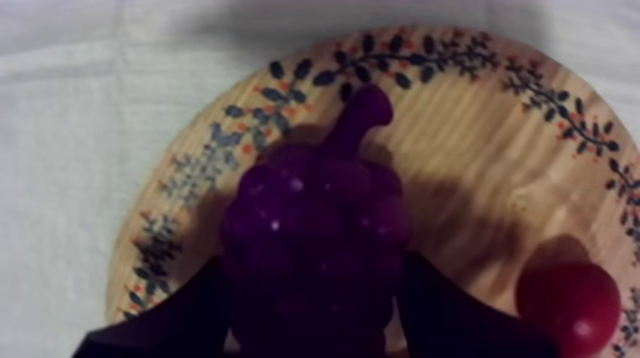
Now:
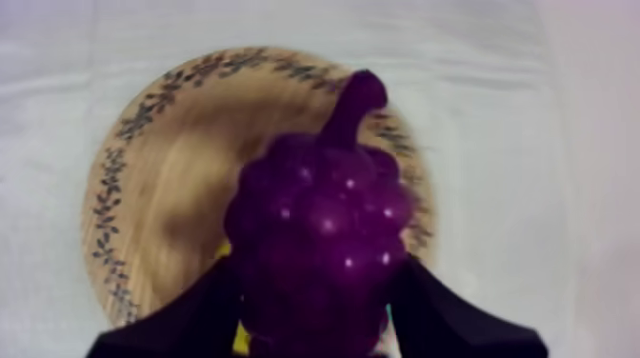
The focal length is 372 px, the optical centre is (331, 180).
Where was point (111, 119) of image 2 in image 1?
[157, 144]
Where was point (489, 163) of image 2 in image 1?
out of view
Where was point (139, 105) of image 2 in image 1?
[212, 128]
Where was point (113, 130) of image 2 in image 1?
[157, 176]
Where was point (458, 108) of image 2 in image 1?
out of view
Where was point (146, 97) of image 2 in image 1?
[227, 112]
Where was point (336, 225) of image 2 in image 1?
moved
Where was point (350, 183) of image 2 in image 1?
moved
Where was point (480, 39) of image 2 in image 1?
out of view
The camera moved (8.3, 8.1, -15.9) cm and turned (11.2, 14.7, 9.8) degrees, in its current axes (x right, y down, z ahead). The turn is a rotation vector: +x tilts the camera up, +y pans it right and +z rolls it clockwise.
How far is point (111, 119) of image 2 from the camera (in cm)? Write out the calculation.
Same point in image 1: (157, 144)
Lens distortion: too large to triangulate
Depth by eye ≈ 28.3 cm
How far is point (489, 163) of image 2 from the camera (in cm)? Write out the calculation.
Same point in image 1: out of view, so can't triangulate
Depth by eye ≈ 39.0 cm
